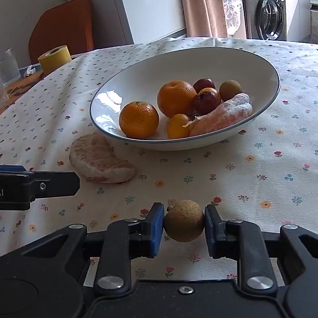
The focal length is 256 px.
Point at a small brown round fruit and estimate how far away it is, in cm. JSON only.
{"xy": [184, 220], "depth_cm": 12.1}
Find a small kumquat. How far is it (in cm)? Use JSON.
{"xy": [178, 127], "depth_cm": 22.9}
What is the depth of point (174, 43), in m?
0.459
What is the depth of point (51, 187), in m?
0.157
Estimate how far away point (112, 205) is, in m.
0.203
